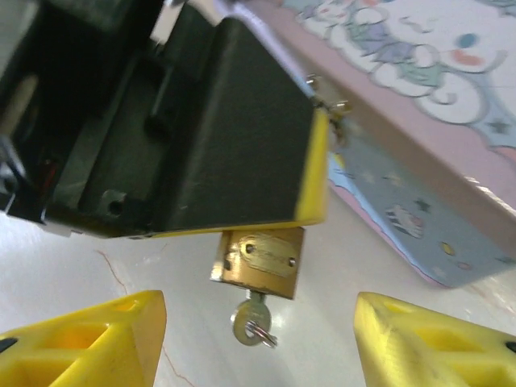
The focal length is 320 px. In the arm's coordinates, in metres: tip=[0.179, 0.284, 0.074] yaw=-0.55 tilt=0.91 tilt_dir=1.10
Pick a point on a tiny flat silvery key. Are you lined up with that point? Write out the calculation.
Tiny flat silvery key: at (251, 325)
Going straight down, the gripper lands at: (263, 309)
Error right in the picture ≈ -0.004 m
Error up in the picture ≈ -0.005 m
Picture right, in the arm's axes = (cos(yaw), sin(yaw)) = (cos(-0.55), sin(-0.55)) = (0.853, -0.523)
Picture up, in the arm's axes = (-sin(yaw), cos(yaw)) = (0.523, 0.853)
Move = error right × picture right + error up × picture up = -0.004 × (0.853, -0.523) + (-0.005) × (0.523, 0.853) = (-0.006, -0.002) m
Target = tip + move = (0.179, 0.284) + (-0.006, -0.002) = (0.173, 0.282) m
Distance to move = √((-0.006)² + (-0.002)²) = 0.006 m
Lined up (within 0.02 m)? 0.006 < 0.02, so yes
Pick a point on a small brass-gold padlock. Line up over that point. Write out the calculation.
Small brass-gold padlock: at (260, 261)
Going straight down, the gripper lands at: (263, 309)
Error right in the picture ≈ 0.000 m
Error up in the picture ≈ 0.013 m
Picture right, in the arm's axes = (cos(yaw), sin(yaw)) = (cos(-0.55), sin(-0.55)) = (0.853, -0.523)
Picture up, in the arm's axes = (-sin(yaw), cos(yaw)) = (0.523, 0.853)
Move = error right × picture right + error up × picture up = 0.000 × (0.853, -0.523) + 0.013 × (0.523, 0.853) = (0.007, 0.011) m
Target = tip + move = (0.179, 0.284) + (0.007, 0.011) = (0.186, 0.295) m
Distance to move = √(0.007² + 0.011²) = 0.013 m
Lined up to begin with (within 0.02 m)? 0.013 < 0.02, so yes
